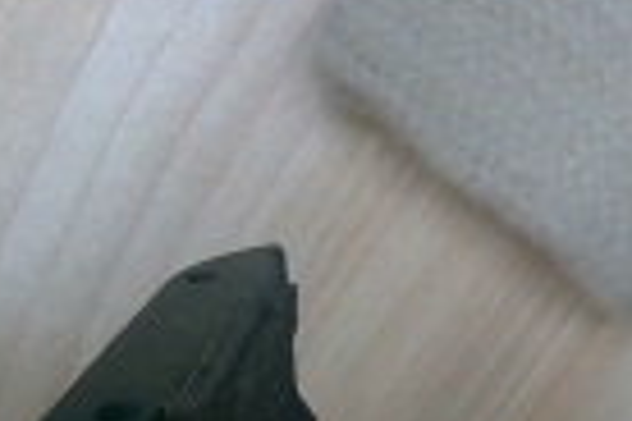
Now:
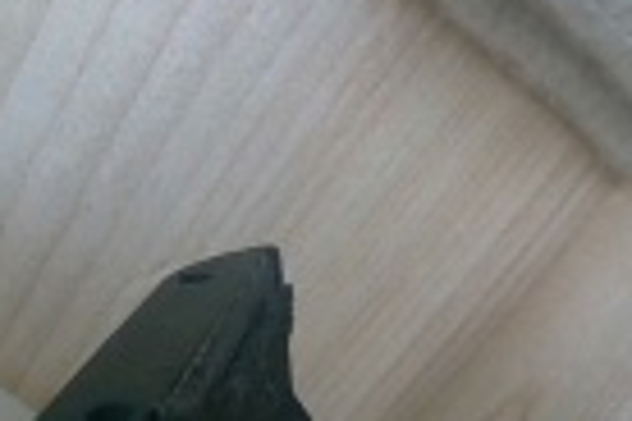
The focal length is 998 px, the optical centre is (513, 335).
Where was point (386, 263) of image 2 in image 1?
[376, 409]
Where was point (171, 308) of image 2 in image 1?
on the gripper
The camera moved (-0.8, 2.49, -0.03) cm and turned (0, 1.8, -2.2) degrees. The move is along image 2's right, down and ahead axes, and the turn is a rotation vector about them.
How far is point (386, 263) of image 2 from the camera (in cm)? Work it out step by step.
Match in image 1: (376, 409)
Lens distortion: small
Without the rotation = (376, 409) rotated by (0, -1.8, 2.2) degrees = (341, 403)
Shift in y = 403 - 263 = 140 px
Pixels from centre = 403 - 335 = 68 px
Depth = (focal length * move down - pixels from centre * move ahead) / shift = (998 * 2.49 - 68 * (-0.03)) / 140 = (2485.02 - (-2.04)) / 140 = 2487.06 / 140 = 17.8 cm
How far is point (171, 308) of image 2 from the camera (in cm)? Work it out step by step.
Match in image 1: it moves with the camera, so can't triangulate
Depth by eye ≈ 9.2 cm
